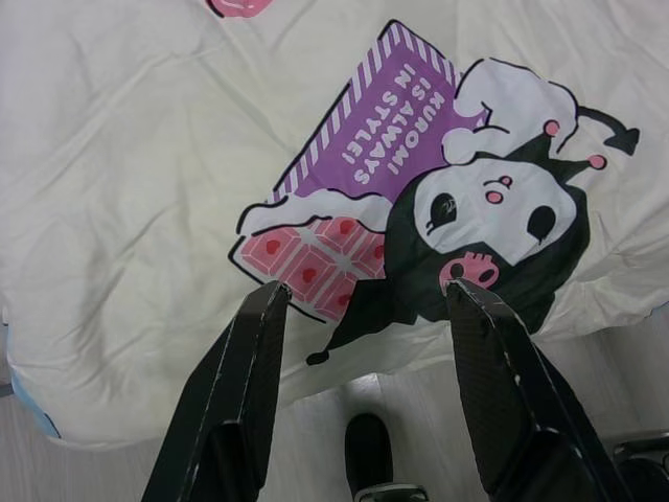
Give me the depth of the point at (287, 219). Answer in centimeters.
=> 24.7 centimeters
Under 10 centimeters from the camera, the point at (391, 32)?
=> no
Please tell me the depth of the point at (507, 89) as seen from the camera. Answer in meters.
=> 0.272 meters
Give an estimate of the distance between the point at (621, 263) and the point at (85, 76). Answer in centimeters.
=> 38.9 centimeters
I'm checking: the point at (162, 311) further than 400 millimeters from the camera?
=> no
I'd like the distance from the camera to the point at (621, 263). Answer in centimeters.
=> 32.2 centimeters
